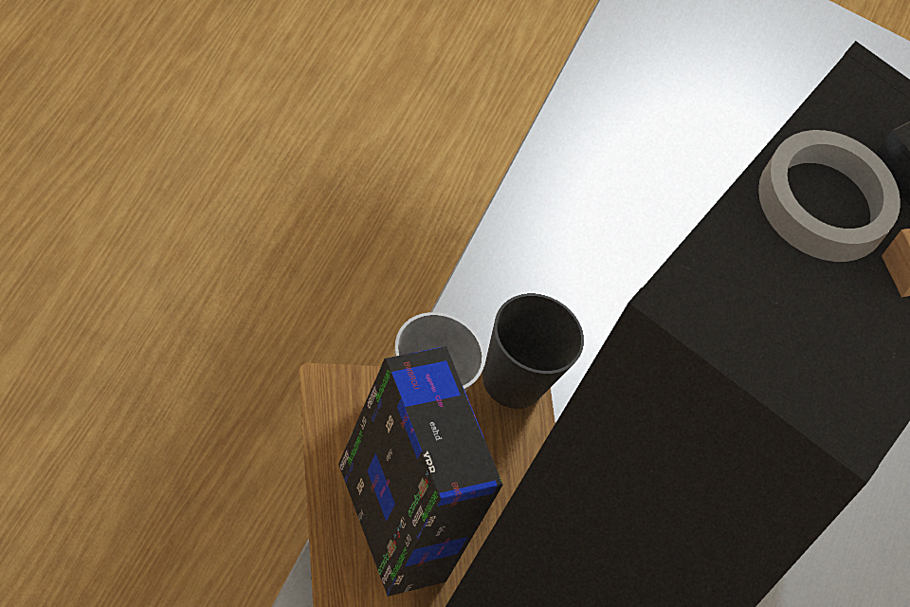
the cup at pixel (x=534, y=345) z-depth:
2.08 m
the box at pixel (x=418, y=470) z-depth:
1.78 m
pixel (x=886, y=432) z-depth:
1.43 m
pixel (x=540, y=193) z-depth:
2.22 m
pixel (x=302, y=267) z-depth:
2.95 m
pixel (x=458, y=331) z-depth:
1.99 m
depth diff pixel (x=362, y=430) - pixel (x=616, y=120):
-0.40 m
